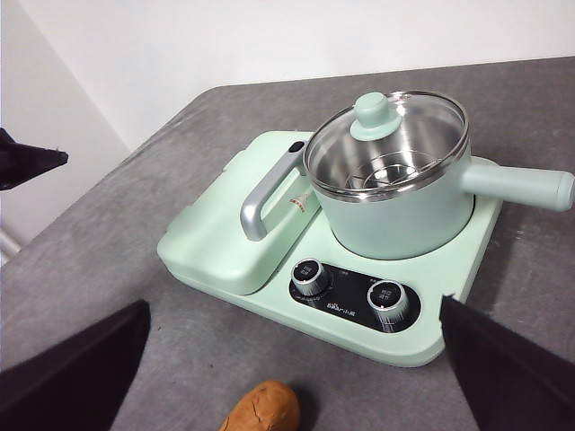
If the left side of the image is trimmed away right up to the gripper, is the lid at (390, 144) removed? No
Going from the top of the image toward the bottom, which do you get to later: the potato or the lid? The potato
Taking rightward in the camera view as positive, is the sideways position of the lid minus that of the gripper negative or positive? Positive
